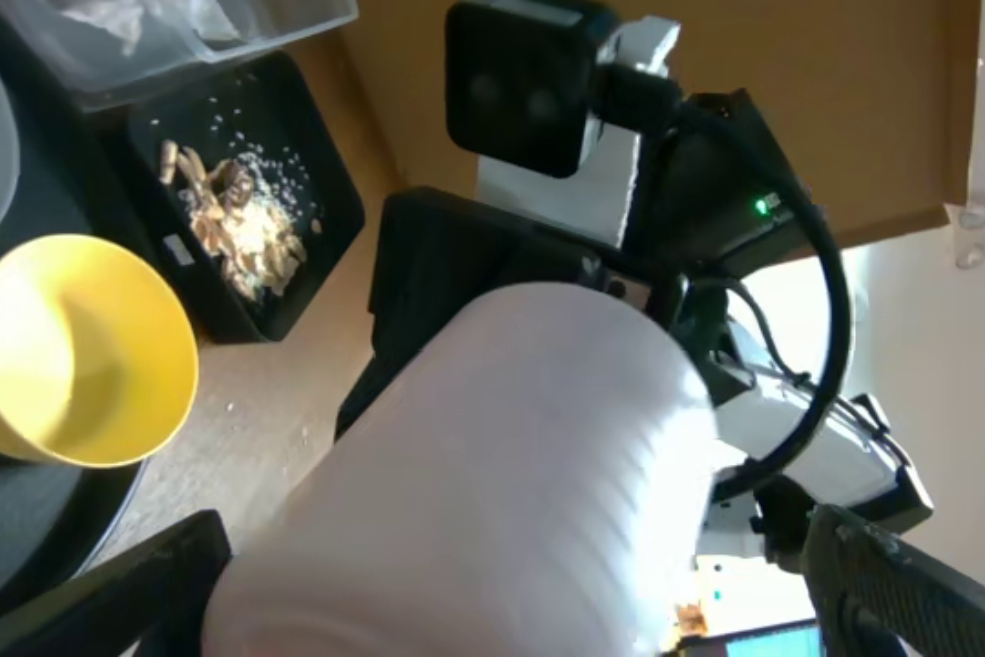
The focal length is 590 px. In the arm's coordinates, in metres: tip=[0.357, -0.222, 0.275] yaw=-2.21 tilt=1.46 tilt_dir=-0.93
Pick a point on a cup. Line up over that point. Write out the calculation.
Cup: pixel (482, 477)
Going straight down, the gripper lands: left of the picture
Gap right in the picture ≈ -0.016 m (measured parallel to the ground, though from here the point appears right of the landing spot)
Gap up in the picture ≈ 0.002 m
Picture right, in the arm's axes = (cos(yaw), sin(yaw)) = (cos(-2.21), sin(-2.21)) = (-0.597, -0.803)
Picture up, in the arm's axes = (-sin(yaw), cos(yaw)) = (0.803, -0.597)
Move = gap right × picture right + gap up × picture up = -0.016 × (-0.597, -0.803) + 0.002 × (0.803, -0.597) = (0.011, 0.012) m
Goal = tip + move = (0.357, -0.222) + (0.011, 0.012) = (0.368, -0.210) m
Distance to move = √(0.011² + 0.012²) = 0.016 m
Lined up to begin with (within 0.02 m)? 0.016 < 0.02, so yes
